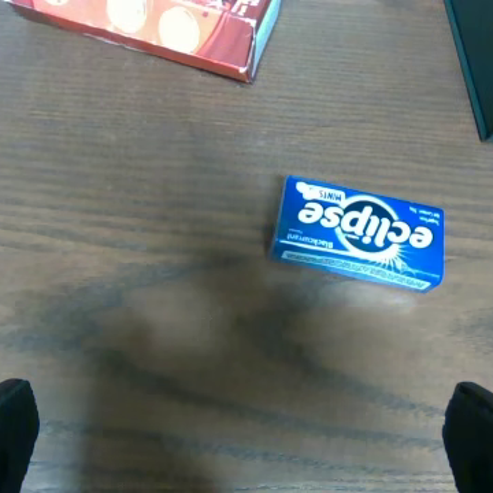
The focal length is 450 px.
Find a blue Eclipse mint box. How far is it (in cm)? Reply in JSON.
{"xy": [358, 234], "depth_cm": 19.8}
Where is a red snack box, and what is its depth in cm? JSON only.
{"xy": [166, 25], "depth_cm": 22.9}
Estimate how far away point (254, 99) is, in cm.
25.2
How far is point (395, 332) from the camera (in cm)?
20.5
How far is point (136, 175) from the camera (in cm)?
22.7
